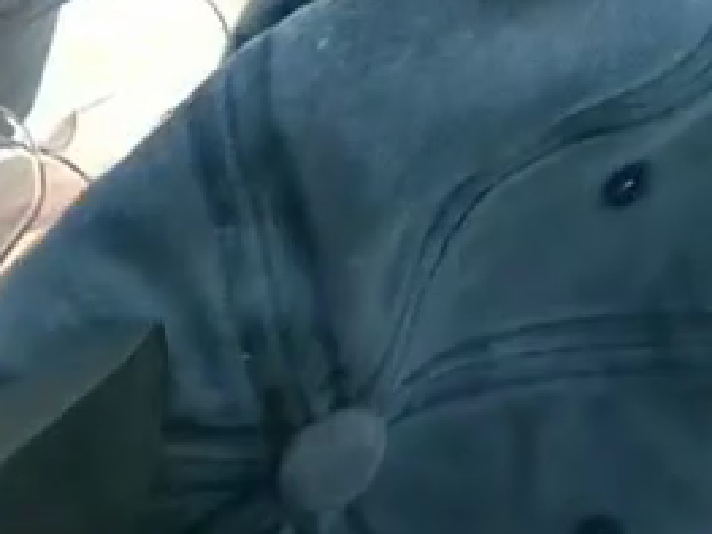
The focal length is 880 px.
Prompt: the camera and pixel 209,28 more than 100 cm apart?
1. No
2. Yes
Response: 1

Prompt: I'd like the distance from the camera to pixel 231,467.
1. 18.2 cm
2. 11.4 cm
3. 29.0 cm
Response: 2

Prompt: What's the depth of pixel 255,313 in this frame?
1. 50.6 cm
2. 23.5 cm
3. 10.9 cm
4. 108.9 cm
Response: 3

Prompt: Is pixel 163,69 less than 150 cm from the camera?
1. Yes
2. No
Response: 1

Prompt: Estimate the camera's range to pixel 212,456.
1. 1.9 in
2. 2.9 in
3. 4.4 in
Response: 3

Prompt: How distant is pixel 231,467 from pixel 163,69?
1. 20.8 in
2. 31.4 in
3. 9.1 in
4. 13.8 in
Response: 1

